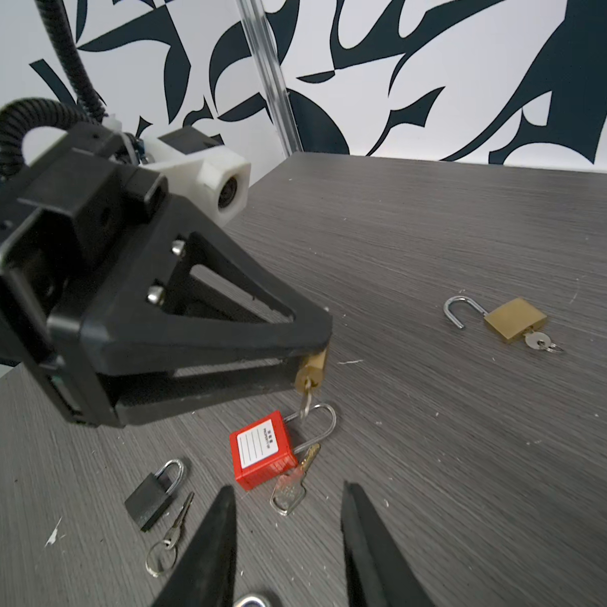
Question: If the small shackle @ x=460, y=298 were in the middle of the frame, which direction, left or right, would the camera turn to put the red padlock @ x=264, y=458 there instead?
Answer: left

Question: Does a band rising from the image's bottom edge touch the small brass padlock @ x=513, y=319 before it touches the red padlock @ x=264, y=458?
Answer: no

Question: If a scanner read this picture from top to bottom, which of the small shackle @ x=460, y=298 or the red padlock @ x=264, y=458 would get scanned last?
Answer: the red padlock

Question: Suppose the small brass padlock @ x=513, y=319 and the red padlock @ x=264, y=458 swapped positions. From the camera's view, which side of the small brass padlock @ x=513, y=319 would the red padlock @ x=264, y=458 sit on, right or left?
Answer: right

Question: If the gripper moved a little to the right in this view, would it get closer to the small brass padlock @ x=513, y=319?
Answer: yes

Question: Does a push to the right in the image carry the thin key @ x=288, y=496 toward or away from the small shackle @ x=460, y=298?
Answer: toward

